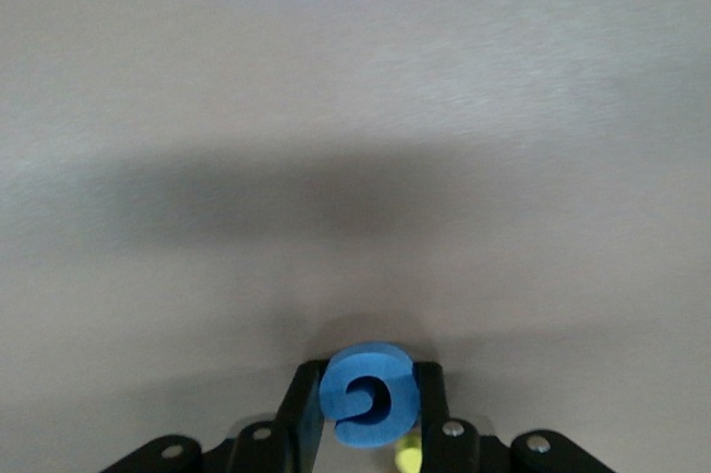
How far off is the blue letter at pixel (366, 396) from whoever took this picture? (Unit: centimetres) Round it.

15cm

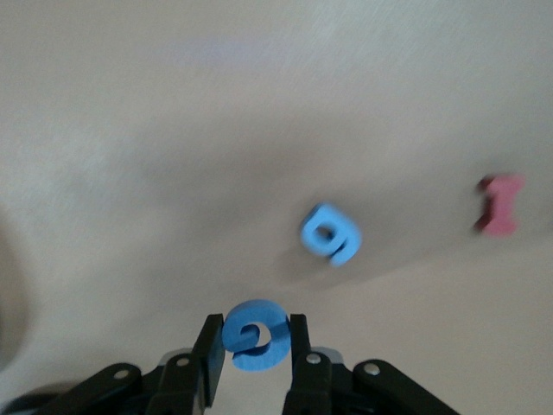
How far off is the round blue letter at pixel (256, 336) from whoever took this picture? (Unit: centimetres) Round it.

14cm

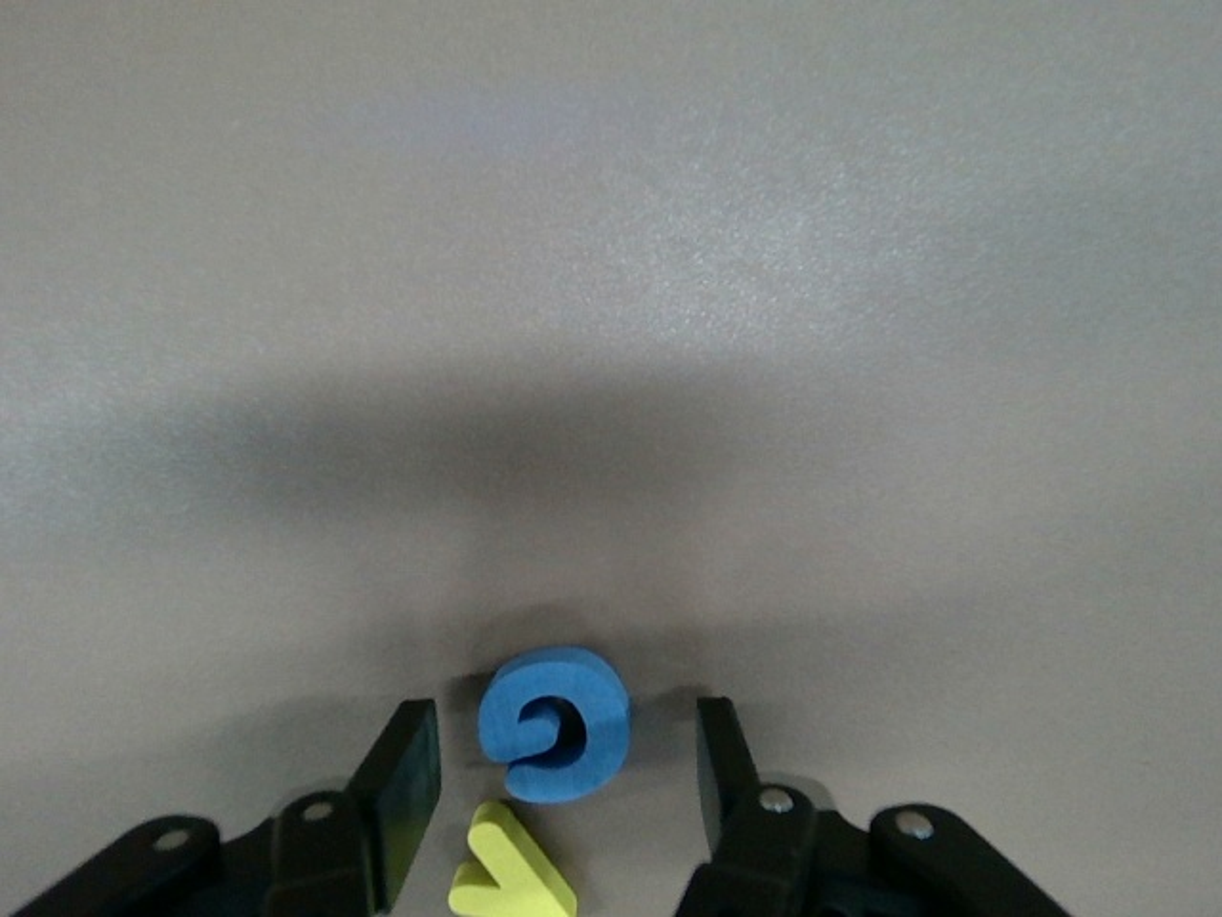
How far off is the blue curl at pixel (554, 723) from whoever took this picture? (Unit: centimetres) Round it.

16cm

